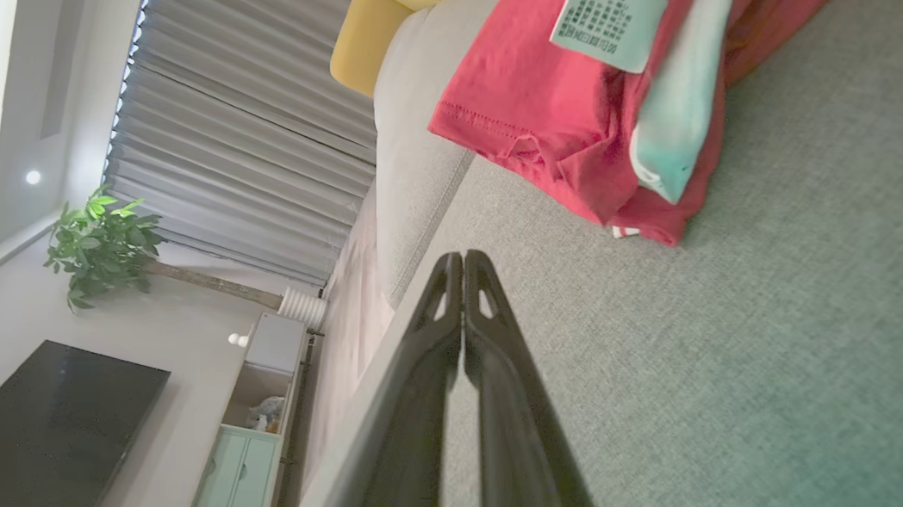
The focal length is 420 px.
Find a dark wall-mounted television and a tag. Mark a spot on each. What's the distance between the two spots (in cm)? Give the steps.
Dark wall-mounted television: at (34, 454), depth ≈ 189.7 cm
Tag: at (606, 27), depth ≈ 13.7 cm
Offset across the image ≈ 234.3 cm
Depth offset = 189.7 - 13.7 = 176.0 cm
Distance = sqrt(offset across the image^2 + depth offset^2) = sqrt(234.3^2 + 176.0^2) = 293.0 cm
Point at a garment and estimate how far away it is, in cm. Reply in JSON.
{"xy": [537, 108], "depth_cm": 19.0}
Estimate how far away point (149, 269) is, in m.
3.163
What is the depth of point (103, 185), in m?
3.504
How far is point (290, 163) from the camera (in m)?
3.699
